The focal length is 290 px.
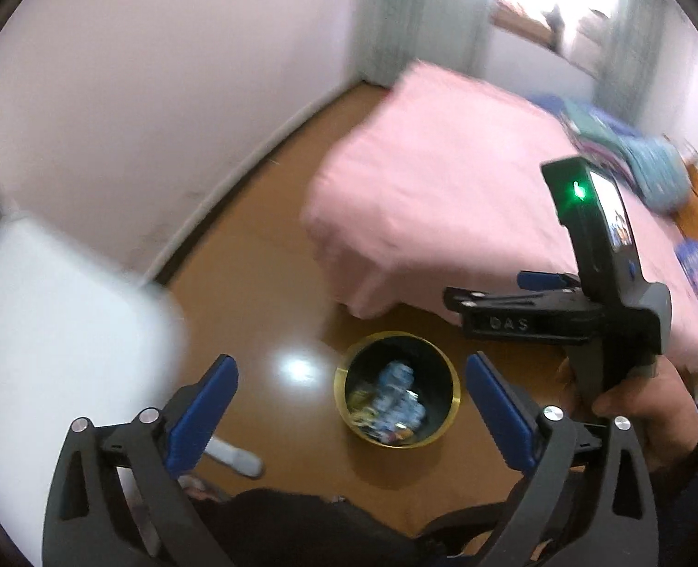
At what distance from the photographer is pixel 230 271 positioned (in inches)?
35.10

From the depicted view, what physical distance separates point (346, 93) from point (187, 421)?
8.303ft

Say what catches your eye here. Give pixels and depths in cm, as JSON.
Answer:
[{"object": "bed", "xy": [439, 184], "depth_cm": 60.5}, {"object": "small bin", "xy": [449, 411], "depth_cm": 50.3}, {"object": "floor", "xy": [264, 309], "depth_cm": 82.7}]

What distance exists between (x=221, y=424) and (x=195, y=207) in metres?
0.704

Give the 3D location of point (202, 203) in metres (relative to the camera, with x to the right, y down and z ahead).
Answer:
(-0.525, -0.284, 0.898)

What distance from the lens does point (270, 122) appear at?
1.136m

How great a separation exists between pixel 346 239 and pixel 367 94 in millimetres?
2154

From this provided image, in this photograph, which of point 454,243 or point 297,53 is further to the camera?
point 297,53

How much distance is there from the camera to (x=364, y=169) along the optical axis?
58.9 centimetres

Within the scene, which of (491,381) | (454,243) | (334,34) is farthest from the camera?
(334,34)

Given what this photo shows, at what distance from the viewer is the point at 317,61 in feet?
4.185

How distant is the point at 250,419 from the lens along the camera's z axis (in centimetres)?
63.9

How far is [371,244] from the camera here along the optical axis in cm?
52.1

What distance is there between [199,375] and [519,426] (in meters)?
0.800

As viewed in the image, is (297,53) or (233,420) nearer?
(233,420)

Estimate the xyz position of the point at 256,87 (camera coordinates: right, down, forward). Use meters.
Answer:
(-0.374, -0.787, 0.908)

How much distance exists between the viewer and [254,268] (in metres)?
0.907

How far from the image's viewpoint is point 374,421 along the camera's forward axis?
625mm
